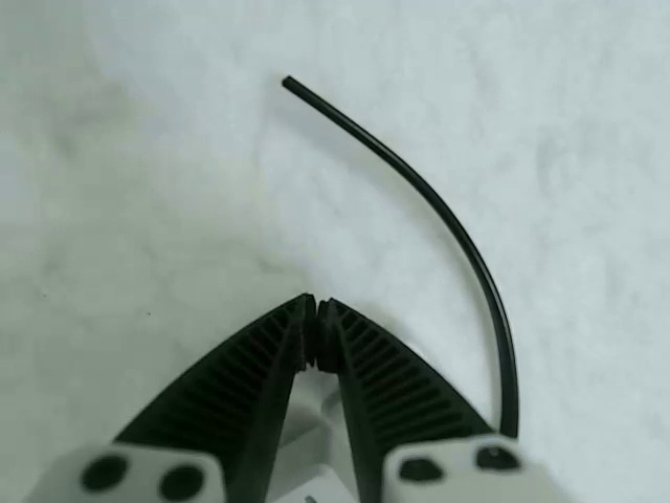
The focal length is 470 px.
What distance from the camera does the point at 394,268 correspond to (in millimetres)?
136

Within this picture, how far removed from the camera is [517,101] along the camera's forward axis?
13.0cm

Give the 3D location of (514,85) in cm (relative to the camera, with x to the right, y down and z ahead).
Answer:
(4.7, -4.6, 13.0)

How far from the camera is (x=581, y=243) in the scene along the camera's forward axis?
0.436 feet

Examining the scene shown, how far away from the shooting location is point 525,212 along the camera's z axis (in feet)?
0.436

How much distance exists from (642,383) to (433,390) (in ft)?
0.255

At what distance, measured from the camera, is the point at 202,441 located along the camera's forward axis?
8.4 cm

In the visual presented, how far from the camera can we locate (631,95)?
12.9 cm

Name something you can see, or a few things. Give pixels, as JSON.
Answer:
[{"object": "bent black wire", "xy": [456, 227]}]

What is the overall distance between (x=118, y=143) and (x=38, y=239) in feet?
0.123

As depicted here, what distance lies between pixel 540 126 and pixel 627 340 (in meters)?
0.065

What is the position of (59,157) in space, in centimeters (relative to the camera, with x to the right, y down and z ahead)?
(-8.2, -2.7, 13.7)

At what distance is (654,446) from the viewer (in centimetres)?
13.8

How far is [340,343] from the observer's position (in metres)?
0.113

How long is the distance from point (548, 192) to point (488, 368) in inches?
2.08
